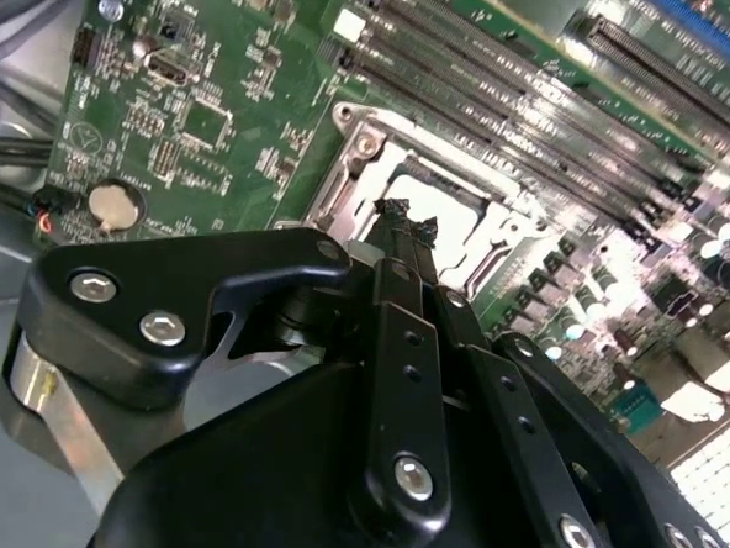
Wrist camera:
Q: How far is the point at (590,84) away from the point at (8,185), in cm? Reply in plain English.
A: The distance is about 24.3 centimeters.
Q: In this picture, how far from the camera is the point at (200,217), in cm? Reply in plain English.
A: Roughly 20.7 centimeters from the viewpoint.
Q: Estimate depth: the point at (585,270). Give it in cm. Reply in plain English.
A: Roughly 21.9 centimeters from the viewpoint.
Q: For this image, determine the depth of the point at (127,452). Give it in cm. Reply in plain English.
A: 6.4 centimeters from the camera.
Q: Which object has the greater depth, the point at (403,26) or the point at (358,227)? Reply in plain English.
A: It would be the point at (358,227).
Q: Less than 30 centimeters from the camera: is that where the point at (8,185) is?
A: Yep
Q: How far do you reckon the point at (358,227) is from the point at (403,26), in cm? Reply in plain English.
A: It comes to 7.6 centimeters.
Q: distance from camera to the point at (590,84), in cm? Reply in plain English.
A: Roughly 15.6 centimeters.
